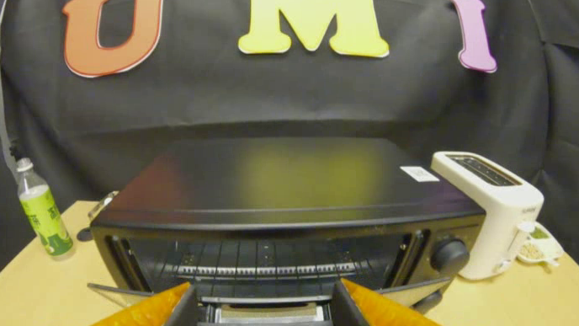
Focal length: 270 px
How far from the camera would you say the green-labelled bottle near (43, 211) is? Round it. 29 cm
In the actual world, the green-labelled bottle near (43, 211) is how far from the black toaster oven near (285, 211)? Round it. 40 cm
If I'm looking through this camera, how far away is the black toaster oven near (285, 211)? Round it. 19 cm
Range to the white pop-up toaster near (493, 211)? Round it. 27 cm
If you stretched a string from pixel (480, 143) straight to the white pop-up toaster near (493, 211), how long would it be? Round it. 51 cm
If I'm looking through this camera, how far away is pixel (406, 1)? Round it. 53 cm
Of pixel (358, 56) and pixel (470, 146), which one is farther from the camera? pixel (470, 146)
